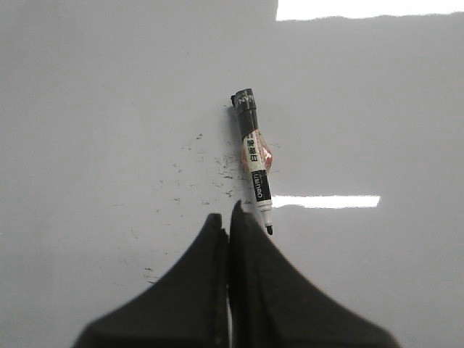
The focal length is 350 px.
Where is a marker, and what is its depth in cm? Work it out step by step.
Position in the image: (257, 152)
Endpoints: (240, 90), (271, 209)
Span in the image = sqrt((271 - 240)**2 + (209 - 90)**2) = 123 px
Actual span ~ 11.4 cm
Depth = focal length * actual span / span in the image = 350 * 11.4 / 123 = 32.4 cm
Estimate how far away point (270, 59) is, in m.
0.370
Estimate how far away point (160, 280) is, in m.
0.078
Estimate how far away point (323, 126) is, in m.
0.359
